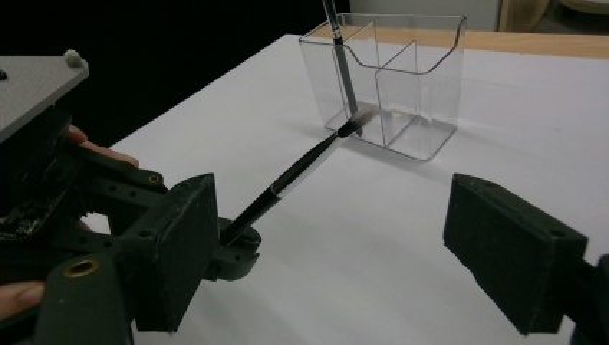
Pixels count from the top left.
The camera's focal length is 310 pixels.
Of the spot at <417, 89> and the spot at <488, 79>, the spot at <488, 79> is lower.
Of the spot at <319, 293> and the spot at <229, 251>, the spot at <319, 293> is lower.
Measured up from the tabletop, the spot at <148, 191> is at 10.7 centimetres.
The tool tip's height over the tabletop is 12.1 centimetres.
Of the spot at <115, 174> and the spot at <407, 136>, the spot at <407, 136> is lower.
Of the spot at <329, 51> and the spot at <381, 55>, the spot at <381, 55> is lower.
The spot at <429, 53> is 7.1 centimetres above the tabletop.
